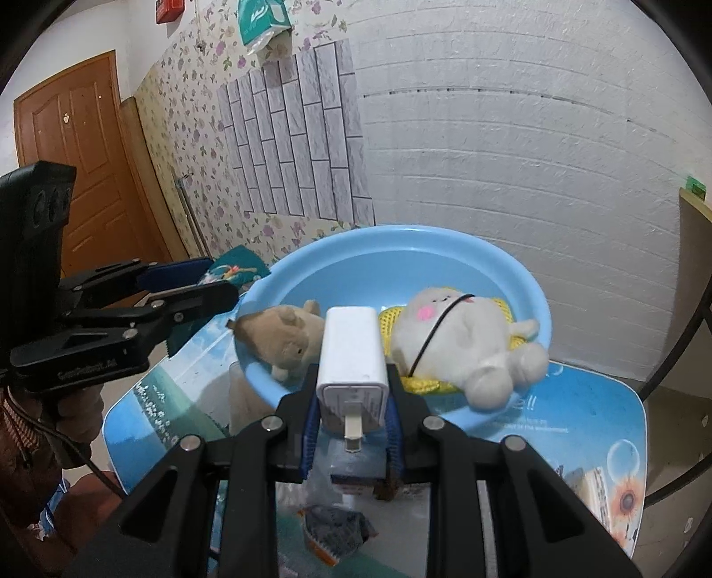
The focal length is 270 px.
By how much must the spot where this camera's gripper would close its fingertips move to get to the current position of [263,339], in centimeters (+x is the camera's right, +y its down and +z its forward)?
(-5.6, -1.2, 3.0)

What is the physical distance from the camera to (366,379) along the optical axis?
0.09 m

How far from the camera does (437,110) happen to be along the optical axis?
51.6 cm

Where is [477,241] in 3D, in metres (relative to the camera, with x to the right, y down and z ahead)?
(0.131, -0.061, 0.261)

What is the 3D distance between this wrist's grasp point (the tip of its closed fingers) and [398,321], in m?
0.06

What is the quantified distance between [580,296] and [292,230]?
1034 mm

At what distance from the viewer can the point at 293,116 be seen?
2.353 feet

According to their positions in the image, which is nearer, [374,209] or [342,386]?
[342,386]

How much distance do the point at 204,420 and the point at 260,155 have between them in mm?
955

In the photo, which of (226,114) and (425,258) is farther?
(226,114)

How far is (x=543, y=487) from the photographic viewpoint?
44 mm

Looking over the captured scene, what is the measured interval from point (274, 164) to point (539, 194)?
0.86 m

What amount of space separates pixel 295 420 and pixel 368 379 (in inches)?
1.14

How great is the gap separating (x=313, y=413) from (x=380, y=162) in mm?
739

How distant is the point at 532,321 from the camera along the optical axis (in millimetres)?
152

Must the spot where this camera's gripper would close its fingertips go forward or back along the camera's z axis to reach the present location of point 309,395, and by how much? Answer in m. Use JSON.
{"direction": "back", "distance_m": 0.036}

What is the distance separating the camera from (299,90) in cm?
64.4

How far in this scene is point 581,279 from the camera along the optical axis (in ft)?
1.79

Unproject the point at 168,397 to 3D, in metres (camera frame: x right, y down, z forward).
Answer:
(-0.224, 0.119, 0.261)

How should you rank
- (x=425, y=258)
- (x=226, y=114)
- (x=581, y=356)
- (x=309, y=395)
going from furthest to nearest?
(x=226, y=114) > (x=581, y=356) > (x=425, y=258) > (x=309, y=395)

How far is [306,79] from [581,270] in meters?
0.95

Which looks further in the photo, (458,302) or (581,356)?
(581,356)

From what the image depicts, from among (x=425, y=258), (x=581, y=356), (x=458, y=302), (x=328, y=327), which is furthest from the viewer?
(x=581, y=356)

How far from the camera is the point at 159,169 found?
4.424 feet

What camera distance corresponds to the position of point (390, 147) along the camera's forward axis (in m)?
0.65

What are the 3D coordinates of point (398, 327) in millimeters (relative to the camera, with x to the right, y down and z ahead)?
(29, 18, 172)

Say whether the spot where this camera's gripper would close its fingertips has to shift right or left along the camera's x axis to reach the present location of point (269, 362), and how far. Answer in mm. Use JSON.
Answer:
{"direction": "left", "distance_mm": 53}
